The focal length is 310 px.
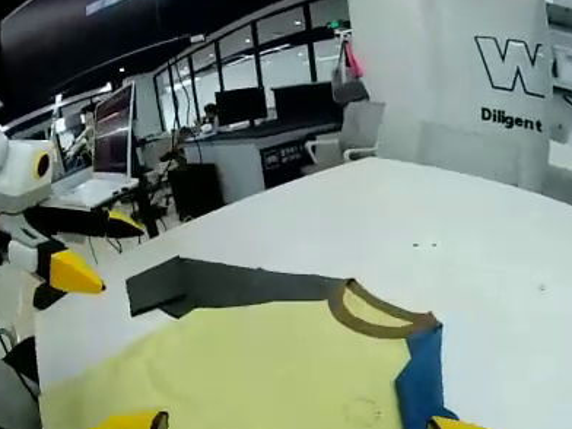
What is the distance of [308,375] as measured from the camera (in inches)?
10.57

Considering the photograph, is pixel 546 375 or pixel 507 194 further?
pixel 507 194

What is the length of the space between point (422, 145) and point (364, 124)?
1.16 m

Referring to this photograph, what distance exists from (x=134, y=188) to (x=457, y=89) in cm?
253.8

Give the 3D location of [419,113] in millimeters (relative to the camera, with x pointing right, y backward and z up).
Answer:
(1113, -2373, 916)

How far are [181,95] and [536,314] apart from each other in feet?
21.47

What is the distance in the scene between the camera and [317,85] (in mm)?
3375

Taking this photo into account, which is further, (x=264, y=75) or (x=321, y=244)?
(x=264, y=75)

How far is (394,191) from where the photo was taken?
76.0 cm

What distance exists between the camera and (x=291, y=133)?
7.892ft

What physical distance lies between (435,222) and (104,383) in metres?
0.62

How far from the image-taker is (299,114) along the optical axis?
3.60 meters

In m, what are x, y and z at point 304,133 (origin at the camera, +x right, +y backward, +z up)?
(0.146, -2.483, 0.674)

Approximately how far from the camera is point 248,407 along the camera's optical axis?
0.786 ft

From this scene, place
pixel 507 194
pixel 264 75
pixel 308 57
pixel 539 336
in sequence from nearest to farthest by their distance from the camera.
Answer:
pixel 539 336 → pixel 507 194 → pixel 308 57 → pixel 264 75

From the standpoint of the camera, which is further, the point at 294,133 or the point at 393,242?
the point at 294,133

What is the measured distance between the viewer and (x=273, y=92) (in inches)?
153.61

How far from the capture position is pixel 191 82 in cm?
543.6

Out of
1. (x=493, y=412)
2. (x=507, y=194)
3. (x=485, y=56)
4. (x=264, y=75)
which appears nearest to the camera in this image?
(x=493, y=412)

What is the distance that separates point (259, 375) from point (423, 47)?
2.70 m

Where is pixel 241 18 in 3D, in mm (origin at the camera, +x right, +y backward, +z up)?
(-677, -4065, 3118)

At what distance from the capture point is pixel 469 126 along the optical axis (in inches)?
86.79

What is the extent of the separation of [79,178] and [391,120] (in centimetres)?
381.8
